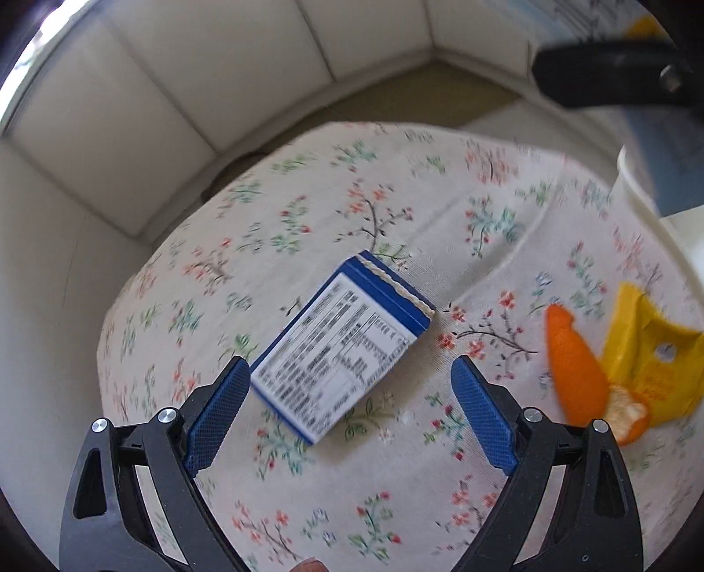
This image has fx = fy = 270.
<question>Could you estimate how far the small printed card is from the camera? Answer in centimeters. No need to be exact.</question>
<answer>12</answer>
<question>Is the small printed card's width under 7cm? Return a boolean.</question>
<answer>true</answer>
